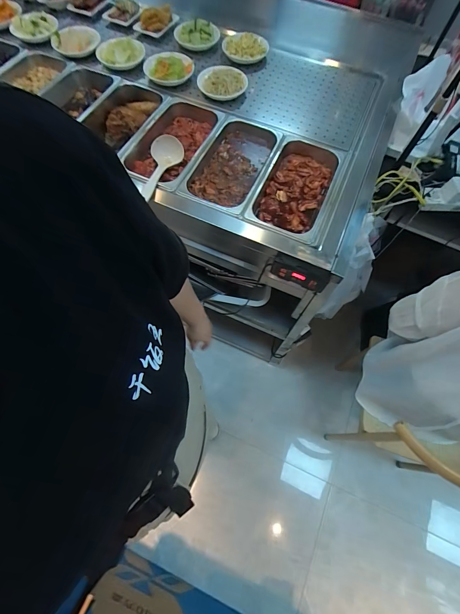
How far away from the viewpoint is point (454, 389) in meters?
0.72

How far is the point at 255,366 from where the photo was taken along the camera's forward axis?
140.3 centimetres

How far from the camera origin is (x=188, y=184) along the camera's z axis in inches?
29.13

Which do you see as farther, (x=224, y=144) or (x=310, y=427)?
(x=310, y=427)

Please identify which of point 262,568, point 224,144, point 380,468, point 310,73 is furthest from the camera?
point 380,468

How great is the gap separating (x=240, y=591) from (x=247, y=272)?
1.23m

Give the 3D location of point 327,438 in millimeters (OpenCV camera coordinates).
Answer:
(438, 588, 1320)

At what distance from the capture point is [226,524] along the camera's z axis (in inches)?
47.84

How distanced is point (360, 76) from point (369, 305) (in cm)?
93.8

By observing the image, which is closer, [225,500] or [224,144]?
[224,144]

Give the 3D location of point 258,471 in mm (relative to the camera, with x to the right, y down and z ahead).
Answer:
(124, 715, 1277)

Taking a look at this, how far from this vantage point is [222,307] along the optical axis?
42.40 inches

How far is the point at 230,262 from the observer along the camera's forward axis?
0.79 metres

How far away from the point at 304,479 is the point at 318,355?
1.849 ft

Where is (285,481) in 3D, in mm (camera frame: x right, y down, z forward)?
(240, 750, 1268)

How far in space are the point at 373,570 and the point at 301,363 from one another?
859 millimetres

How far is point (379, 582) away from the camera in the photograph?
1.17 metres

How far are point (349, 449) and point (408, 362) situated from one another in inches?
27.28

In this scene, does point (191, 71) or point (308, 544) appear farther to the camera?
point (308, 544)

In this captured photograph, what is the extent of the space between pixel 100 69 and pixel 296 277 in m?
0.86

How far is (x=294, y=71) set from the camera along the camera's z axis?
92.6 centimetres

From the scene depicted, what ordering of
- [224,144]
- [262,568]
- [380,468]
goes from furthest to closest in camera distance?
[380,468], [262,568], [224,144]

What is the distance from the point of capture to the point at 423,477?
4.136ft
